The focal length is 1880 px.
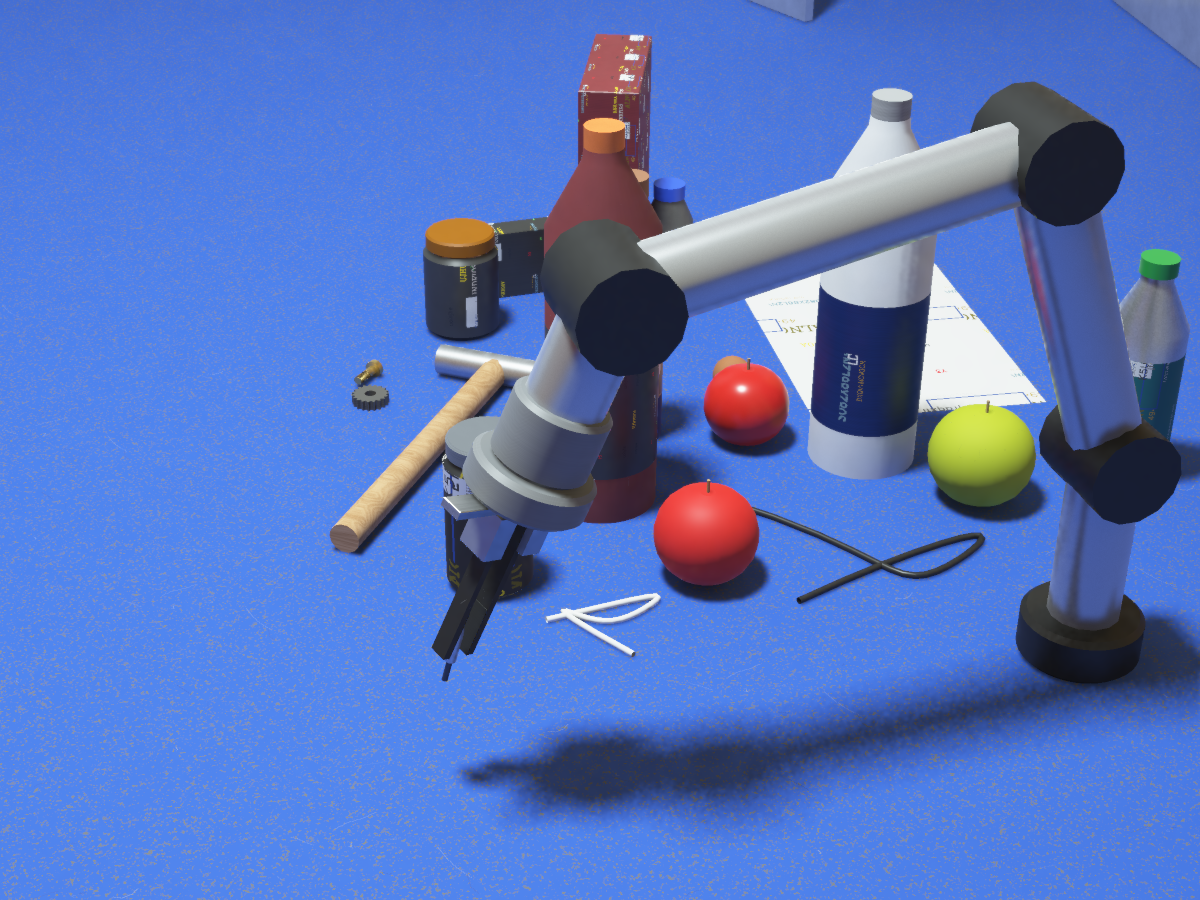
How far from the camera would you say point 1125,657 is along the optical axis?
128.7 cm

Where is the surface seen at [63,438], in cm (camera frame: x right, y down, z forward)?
(-45.1, -1.0, 157.7)

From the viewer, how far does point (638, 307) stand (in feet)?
3.357

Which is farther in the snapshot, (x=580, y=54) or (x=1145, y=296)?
(x=580, y=54)

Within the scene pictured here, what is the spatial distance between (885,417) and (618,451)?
0.225m

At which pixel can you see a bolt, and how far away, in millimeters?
(369, 372), 1664 millimeters

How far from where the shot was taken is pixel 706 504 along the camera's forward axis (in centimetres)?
136.0

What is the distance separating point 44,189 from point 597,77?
2.301 feet

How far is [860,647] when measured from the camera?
132.9cm

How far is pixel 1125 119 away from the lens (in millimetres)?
2271

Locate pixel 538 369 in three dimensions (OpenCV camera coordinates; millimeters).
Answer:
(-35, -46, 1066)

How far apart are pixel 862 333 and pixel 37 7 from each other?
1.618 metres

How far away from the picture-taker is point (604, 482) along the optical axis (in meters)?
1.449

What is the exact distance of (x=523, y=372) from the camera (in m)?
1.643

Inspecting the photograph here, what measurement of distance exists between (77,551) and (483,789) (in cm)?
42.3

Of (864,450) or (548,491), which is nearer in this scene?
(548,491)

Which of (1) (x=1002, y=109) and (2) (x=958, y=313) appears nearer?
(1) (x=1002, y=109)

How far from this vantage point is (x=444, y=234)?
1709mm
